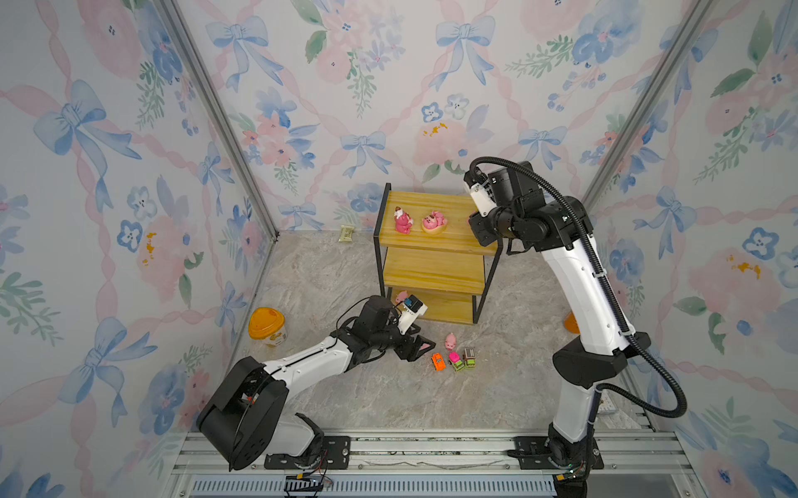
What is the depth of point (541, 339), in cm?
95.2
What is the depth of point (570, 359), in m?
0.51
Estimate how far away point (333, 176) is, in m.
1.06
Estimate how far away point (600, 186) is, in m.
1.05
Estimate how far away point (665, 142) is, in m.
0.81
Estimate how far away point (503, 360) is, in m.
0.91
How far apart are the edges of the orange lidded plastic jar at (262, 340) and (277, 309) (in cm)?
8.9
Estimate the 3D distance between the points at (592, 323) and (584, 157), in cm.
76.1
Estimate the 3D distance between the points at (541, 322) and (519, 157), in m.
0.54
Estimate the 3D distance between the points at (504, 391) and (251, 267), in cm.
93.7
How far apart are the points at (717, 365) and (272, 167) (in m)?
1.30
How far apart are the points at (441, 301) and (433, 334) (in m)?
0.12
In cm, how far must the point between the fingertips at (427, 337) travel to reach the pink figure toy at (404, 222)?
31.8
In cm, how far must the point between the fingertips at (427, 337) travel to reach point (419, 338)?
9.3
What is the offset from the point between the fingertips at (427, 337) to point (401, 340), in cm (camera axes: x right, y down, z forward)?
-6.8, -1.1, -8.2
